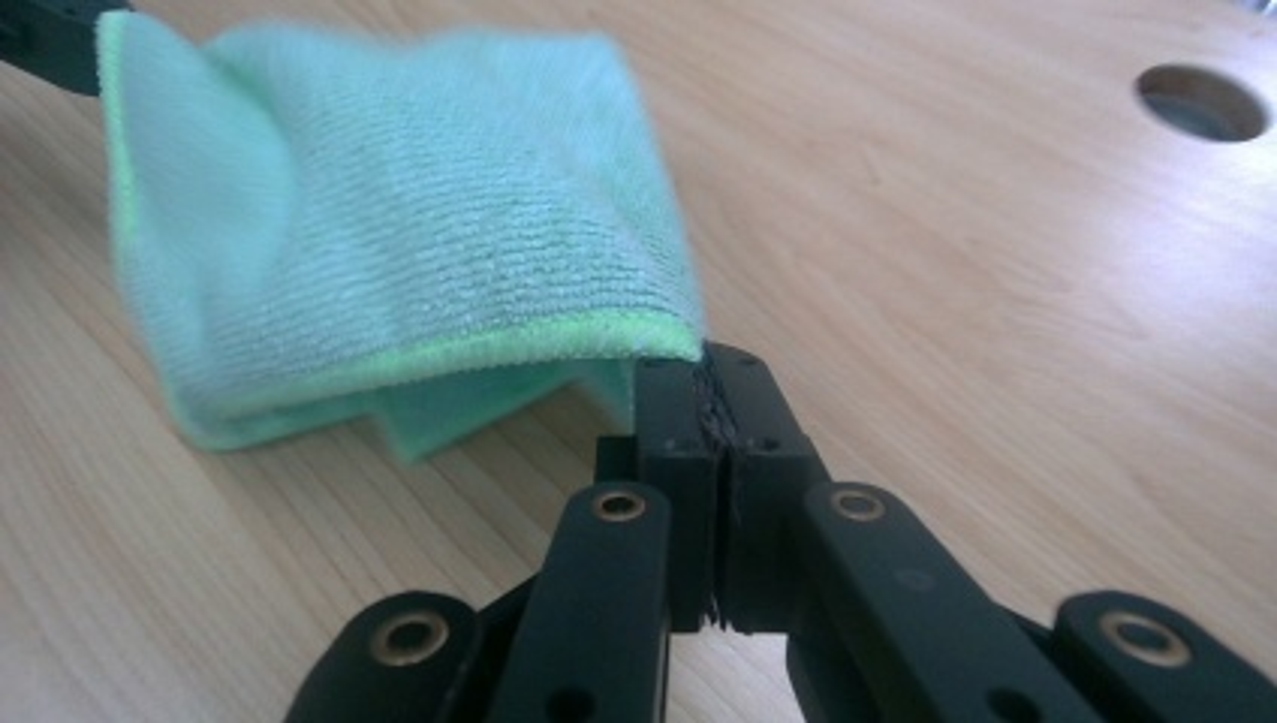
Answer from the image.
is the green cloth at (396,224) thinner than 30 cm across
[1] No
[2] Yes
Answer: 2
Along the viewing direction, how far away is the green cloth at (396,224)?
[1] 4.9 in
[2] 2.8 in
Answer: 1
